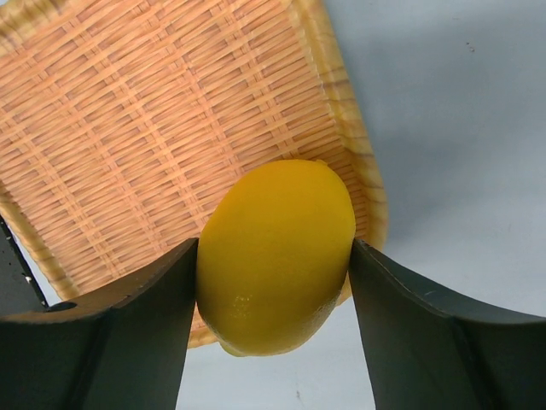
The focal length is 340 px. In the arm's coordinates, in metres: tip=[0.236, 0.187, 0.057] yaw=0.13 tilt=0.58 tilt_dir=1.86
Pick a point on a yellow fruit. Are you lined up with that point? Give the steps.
Yellow fruit: pixel (275, 243)
Spot straight below the gripper: (272, 239)
Offset right in the image ≈ 0.005 m
Offset up in the image ≈ 0.012 m
Image right, in the arm's axes = (cos(yaw), sin(yaw)) = (cos(0.13), sin(0.13)) = (0.992, 0.130)
Image up, in the arm's axes = (-sin(yaw), cos(yaw)) = (-0.130, 0.992)
Move = offset right × image right + offset up × image up = 0.005 × (0.992, 0.130) + 0.012 × (-0.130, 0.992) = (0.003, 0.013) m
New position = tip + move = (0.236, 0.187) + (0.003, 0.013) = (0.239, 0.200) m
Length of the move = √(0.003² + 0.013²) = 0.013 m
Lined up (within 0.02 m)? 0.013 < 0.02, so yes
